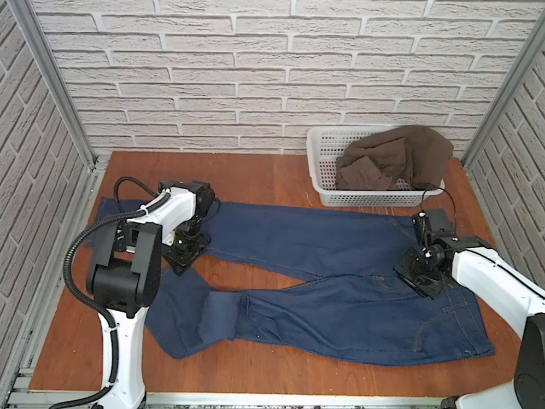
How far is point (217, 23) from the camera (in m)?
0.95
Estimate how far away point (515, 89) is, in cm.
105.2
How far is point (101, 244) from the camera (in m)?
0.59
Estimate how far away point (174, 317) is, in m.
0.91
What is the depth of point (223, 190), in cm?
121.9
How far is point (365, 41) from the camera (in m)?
0.99
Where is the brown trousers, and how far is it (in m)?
(405, 157), 1.130 m
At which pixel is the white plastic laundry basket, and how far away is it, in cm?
(326, 145), 123.1 cm
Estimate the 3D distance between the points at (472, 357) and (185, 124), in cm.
95.4
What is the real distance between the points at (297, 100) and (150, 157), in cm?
49.2
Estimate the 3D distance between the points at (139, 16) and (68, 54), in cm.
22.9
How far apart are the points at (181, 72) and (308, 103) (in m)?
0.36
